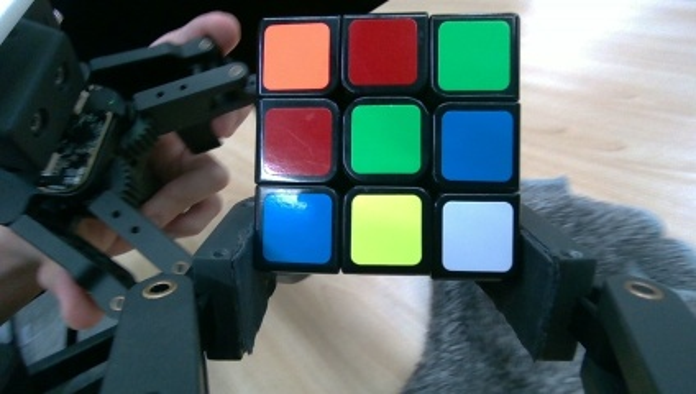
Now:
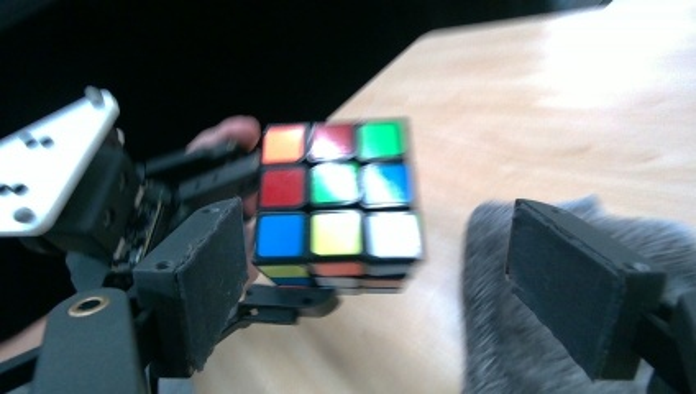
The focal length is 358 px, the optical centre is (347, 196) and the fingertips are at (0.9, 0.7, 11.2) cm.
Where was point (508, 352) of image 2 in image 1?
[477, 317]
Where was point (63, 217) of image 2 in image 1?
out of view
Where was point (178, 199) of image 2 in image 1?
[133, 110]
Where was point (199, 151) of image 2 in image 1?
[163, 46]
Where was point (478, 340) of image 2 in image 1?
[445, 304]
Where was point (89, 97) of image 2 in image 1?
out of view
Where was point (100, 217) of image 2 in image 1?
[27, 118]
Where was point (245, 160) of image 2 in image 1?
[222, 65]
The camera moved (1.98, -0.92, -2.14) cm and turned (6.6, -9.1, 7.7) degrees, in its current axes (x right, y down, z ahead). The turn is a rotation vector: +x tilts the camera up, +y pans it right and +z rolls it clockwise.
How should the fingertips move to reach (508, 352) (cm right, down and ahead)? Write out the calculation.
In image 1: (477, 317)
Lens distortion: small
Without the rotation = (477, 317) rotated by (-6.6, 9.1, -7.7) degrees = (575, 352)
Shift in x = 575 - 508 = 67 px
Pixels from centre = 575 - 347 = 228 px
Depth = (focal length × move right - pixels from centre × move ahead) / shift = (358 × 1.98 - 228 × (-2.14)) / 67 = (708.84 - (-487.92)) / 67 = 1196.76 / 67 = 17.9 cm
Right of the camera = (x - centre x) × depth / focal length = (508 - 347) × 17.9 / 358 = 8.0 cm
Down from the camera = (y - centre y) × depth / focal length = (352 - 196) × 17.9 / 358 = 7.8 cm
From the fingertips = (right, down, depth) - fingertips = (8.0, 7.8, 17.9) - (0.9, 0.7, 11.2) = (7.1, 7.1, 6.7) cm
Would closing now pinch that exact spot? no
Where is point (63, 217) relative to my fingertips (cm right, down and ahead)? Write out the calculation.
In image 1: out of view, so can't triangulate
Estimated depth ≈ 14.2 cm
Right of the camera = (x - centre x) × depth / focal length = (63 - 347) × 14.2 / 358 = -11.3 cm
Down from the camera = (y - centre y) × depth / focal length = (217 - 196) × 14.2 / 358 = 0.8 cm
From the fingertips = (right, down, depth) - fingertips = (-11.3, 0.8, 14.2) - (0.9, 0.7, 11.2) = (-12.2, 0.1, 3.0) cm
Would closing now pinch that exact spot? no
